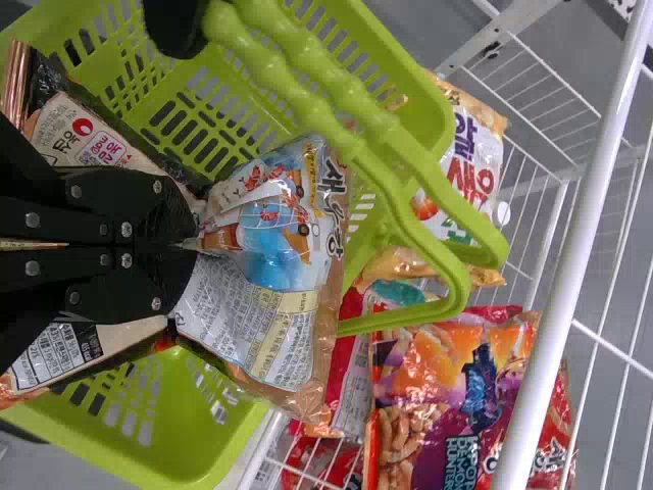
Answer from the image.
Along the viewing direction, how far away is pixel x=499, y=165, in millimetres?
around 472 mm
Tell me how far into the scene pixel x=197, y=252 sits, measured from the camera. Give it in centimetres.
around 17.3 cm
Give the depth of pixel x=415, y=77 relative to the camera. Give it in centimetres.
around 33.5 cm
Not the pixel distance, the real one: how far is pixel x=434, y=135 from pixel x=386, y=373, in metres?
around 0.207 m
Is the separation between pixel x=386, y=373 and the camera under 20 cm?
nope
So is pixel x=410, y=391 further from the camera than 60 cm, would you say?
nope
